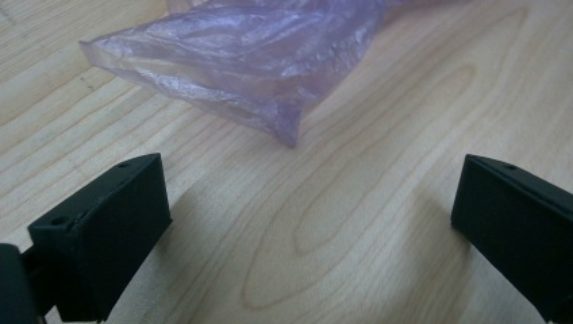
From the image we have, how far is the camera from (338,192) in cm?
9.9

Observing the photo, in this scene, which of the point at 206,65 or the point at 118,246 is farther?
the point at 206,65

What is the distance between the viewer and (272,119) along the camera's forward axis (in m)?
0.11

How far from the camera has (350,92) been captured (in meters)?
0.12

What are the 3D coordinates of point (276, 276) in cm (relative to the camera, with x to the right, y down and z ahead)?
(-0.3, 3.4, 8.9)

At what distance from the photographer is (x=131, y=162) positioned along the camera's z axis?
0.08 m

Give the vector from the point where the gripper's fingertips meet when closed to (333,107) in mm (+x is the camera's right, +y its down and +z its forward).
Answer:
(8, -29, 0)

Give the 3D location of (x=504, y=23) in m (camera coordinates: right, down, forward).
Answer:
(0.099, -0.063, 0.132)

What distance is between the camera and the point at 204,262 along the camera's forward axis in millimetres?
90

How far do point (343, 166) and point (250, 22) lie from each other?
0.07 meters

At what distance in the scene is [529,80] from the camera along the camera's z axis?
0.390ft

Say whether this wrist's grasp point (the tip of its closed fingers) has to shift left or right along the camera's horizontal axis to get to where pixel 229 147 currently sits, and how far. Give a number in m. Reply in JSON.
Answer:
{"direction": "left", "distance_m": 0.030}

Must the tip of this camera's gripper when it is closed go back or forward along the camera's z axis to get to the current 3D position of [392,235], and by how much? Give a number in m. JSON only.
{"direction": "back", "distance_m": 0.020}

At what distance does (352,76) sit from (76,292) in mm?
111

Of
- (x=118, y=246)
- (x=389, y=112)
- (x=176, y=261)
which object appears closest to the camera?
(x=118, y=246)

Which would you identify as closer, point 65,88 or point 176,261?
point 176,261

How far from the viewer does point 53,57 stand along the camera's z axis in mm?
125

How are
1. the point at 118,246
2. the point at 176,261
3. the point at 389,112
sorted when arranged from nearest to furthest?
the point at 118,246 → the point at 176,261 → the point at 389,112

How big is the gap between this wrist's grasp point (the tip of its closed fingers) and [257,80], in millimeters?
45

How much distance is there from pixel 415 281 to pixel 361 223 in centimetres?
2.3

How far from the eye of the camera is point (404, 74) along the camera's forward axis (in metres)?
0.12

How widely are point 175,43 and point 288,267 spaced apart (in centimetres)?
9.9

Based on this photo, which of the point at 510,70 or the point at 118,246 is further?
the point at 510,70

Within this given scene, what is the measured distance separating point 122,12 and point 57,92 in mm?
48

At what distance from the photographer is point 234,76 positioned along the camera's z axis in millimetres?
116

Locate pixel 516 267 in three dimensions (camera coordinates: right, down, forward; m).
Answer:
(0.052, 0.024, 0.065)

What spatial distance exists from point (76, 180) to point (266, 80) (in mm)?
78
